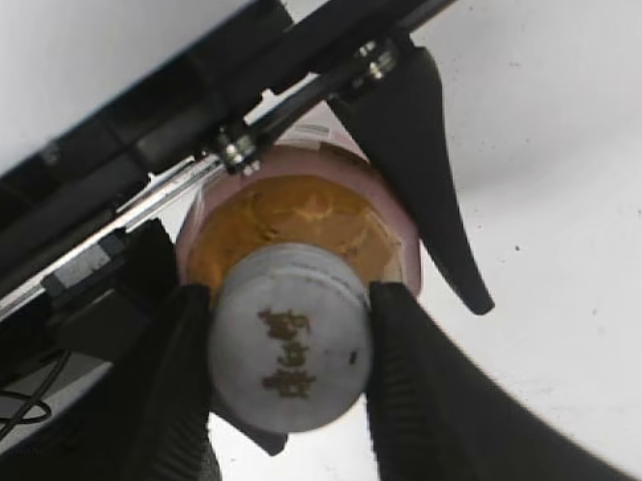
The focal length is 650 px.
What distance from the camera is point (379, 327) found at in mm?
105

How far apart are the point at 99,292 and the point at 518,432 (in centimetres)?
10.4

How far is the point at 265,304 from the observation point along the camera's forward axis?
0.352 ft

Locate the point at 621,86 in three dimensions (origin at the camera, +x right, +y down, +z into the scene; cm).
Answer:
(14.2, -7.3, 31.0)

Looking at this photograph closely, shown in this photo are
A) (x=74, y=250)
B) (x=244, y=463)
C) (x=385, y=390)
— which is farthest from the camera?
(x=244, y=463)

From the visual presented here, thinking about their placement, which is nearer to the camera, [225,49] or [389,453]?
[389,453]

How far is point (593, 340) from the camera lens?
0.336 metres

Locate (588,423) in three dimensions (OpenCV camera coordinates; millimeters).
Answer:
(136, 93, 346)

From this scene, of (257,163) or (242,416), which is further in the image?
(257,163)

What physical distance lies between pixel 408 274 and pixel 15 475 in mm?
107

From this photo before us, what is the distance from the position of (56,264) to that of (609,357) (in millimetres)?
280

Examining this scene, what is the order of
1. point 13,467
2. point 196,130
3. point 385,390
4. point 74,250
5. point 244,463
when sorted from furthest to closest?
point 244,463 → point 74,250 → point 196,130 → point 385,390 → point 13,467

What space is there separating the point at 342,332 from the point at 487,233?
0.232m

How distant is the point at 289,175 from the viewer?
0.146 metres

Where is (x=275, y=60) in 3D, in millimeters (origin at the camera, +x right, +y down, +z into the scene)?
(-10, -38, 136)

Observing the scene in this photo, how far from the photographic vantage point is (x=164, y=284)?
16.7 centimetres

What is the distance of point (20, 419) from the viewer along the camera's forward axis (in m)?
0.439

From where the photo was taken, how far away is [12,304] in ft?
0.543

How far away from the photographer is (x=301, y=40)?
0.138 meters

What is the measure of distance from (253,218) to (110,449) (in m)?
0.076

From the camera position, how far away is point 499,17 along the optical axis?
0.303 m

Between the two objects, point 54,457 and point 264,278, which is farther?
point 264,278
